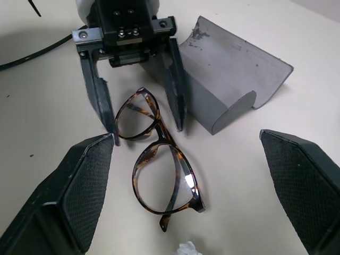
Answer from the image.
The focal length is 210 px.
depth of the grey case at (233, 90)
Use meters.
0.237 m
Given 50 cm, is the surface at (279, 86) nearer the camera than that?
yes
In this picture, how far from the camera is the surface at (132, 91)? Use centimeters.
23.1 cm
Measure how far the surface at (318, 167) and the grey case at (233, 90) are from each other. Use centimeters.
18.4 cm
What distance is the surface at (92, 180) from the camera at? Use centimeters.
7.4 cm
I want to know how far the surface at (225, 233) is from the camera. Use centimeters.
14.2 cm
